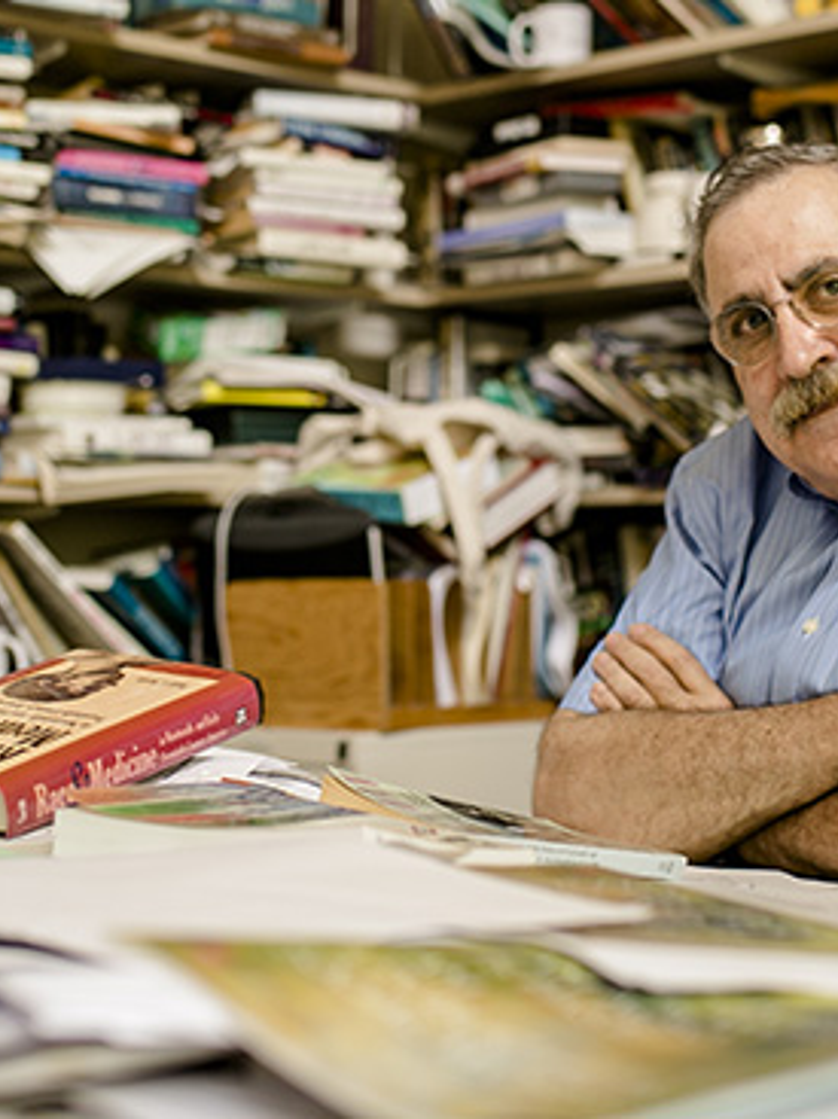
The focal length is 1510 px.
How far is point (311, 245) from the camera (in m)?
2.742
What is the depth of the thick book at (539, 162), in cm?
274.0
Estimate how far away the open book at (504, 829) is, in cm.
77.9
